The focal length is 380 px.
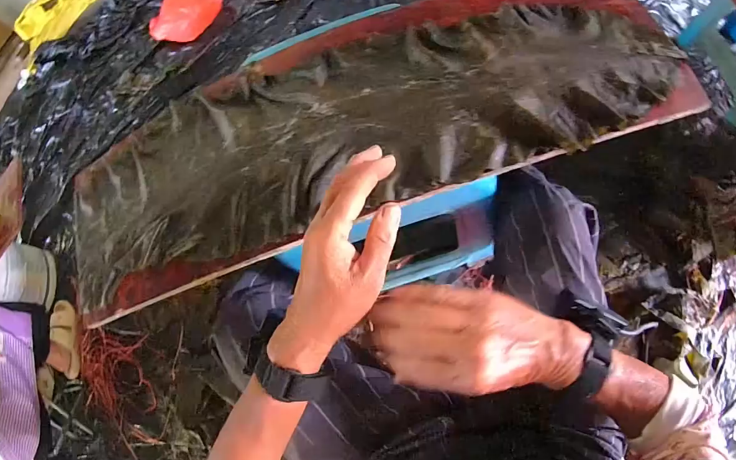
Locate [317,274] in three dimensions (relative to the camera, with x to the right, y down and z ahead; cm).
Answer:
(-3.6, 3.1, 26.9)

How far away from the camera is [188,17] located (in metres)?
0.992

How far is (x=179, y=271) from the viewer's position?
40.2 cm

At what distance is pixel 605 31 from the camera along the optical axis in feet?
1.187

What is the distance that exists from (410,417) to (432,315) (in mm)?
193

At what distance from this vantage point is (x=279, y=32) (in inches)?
39.58

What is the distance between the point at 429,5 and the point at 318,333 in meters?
0.400

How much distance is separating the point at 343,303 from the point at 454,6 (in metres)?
0.378

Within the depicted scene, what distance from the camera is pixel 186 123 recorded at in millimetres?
445

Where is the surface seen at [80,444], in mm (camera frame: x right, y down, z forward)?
(-944, 670, 826)

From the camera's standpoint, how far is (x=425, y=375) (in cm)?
24.9

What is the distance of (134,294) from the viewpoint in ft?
1.332

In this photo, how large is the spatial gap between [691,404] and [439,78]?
1.334ft

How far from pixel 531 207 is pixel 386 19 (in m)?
0.284

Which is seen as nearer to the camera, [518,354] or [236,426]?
[518,354]

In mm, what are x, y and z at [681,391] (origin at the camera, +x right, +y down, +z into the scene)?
(275, 136, 227)

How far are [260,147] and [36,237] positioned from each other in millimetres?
1228

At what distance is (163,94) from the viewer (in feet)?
3.432

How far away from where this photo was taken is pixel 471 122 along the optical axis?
14.59 inches
